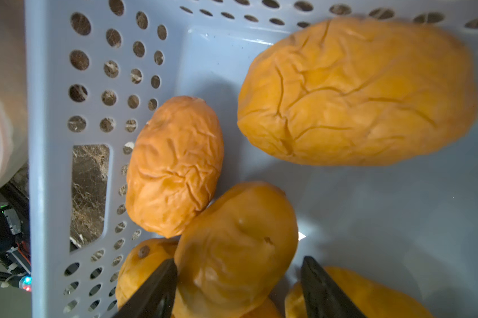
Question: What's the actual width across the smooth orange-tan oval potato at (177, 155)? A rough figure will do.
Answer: I'd put it at 5 cm.

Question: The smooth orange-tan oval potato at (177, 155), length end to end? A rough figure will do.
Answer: I make the smooth orange-tan oval potato at (177, 155) about 8 cm.

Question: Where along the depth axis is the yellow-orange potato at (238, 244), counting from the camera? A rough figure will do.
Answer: 8 cm, roughly.

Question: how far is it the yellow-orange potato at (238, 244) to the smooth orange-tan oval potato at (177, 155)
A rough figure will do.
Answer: Roughly 5 cm.

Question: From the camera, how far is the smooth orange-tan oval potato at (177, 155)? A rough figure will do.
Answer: It's roughly 10 cm from the lens.

